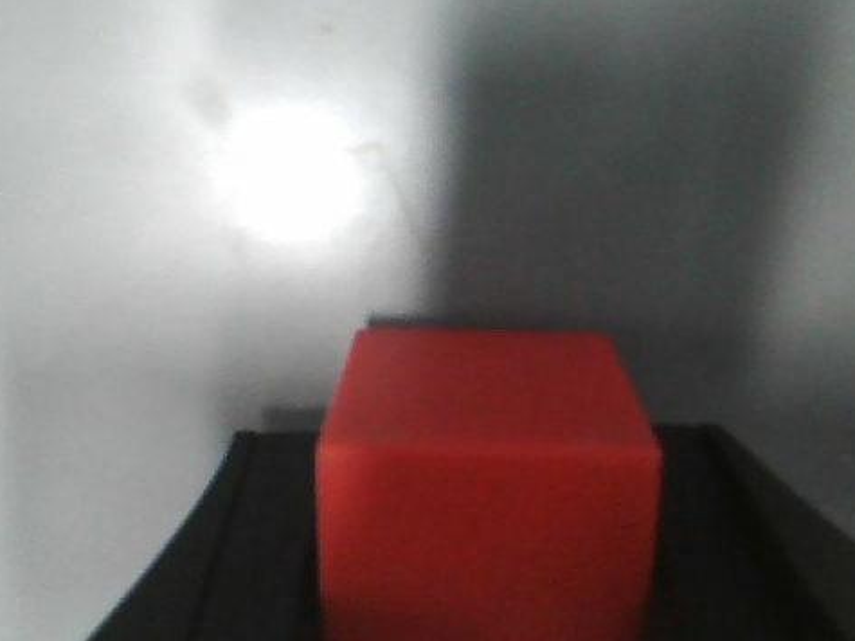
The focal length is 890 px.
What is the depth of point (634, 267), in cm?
13.3
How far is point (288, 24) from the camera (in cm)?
12.6
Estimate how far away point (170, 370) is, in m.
0.14
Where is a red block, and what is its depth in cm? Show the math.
Position in the image: (490, 460)
Opposite edges: (319, 521), (654, 521)
Span in the image = 654 - 319 = 335 px
Real span ≈ 3.4 cm
Distance from the camera = focal length * real span / span in the image = 890 * 3.4 / 335 = 9.0 cm
